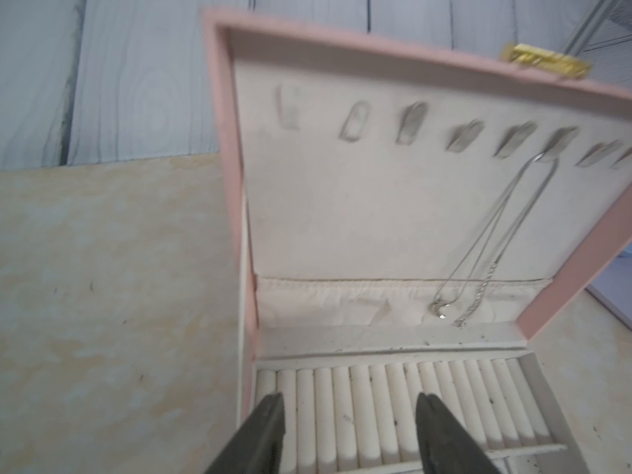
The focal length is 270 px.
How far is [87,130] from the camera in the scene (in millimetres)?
330

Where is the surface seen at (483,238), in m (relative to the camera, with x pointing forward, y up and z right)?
(0.160, -0.001, 0.108)

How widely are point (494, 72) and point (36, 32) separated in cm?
38.6

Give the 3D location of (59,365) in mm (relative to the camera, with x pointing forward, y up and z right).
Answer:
(232, -98, -207)

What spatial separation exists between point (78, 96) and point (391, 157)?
14.06 inches

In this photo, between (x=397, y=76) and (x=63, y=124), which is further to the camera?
(x=63, y=124)

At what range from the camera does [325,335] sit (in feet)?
0.668

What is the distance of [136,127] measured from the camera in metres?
0.348

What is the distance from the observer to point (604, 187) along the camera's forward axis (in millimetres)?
142

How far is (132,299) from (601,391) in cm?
50.7

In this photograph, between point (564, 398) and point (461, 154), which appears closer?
point (461, 154)

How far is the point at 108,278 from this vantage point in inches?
10.99

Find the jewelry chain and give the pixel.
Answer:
(490, 266)

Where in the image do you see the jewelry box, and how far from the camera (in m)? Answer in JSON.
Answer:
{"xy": [222, 122], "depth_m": 0.103}

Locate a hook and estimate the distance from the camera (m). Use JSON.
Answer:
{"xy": [559, 141], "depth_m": 0.121}

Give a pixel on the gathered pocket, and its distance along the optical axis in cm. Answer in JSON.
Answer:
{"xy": [365, 304], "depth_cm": 19.3}

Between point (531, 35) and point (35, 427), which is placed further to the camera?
point (531, 35)

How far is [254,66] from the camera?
100mm

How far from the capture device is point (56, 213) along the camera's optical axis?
318 millimetres

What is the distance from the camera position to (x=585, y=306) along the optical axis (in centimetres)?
32.6

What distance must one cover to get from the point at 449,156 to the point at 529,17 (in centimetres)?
56.6
